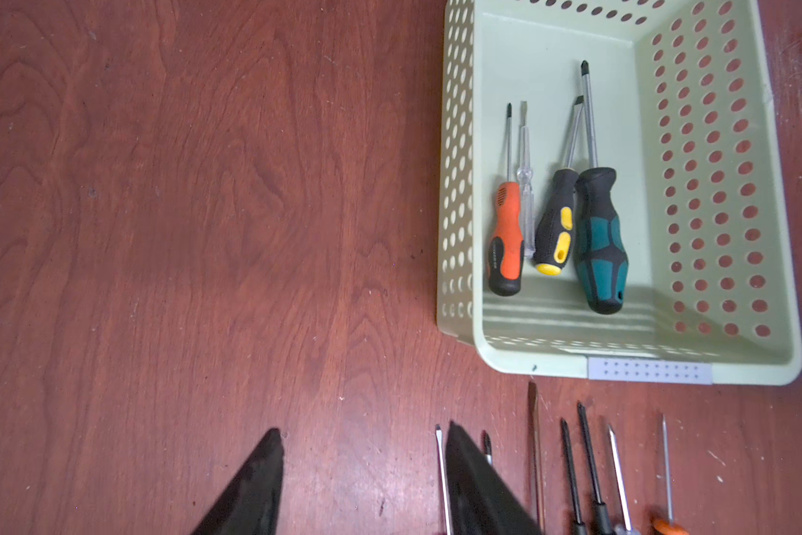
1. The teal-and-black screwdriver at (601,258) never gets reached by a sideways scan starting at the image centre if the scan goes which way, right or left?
left
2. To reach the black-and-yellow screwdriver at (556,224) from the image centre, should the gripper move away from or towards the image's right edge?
towards
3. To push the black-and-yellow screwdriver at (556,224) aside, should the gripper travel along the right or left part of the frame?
right
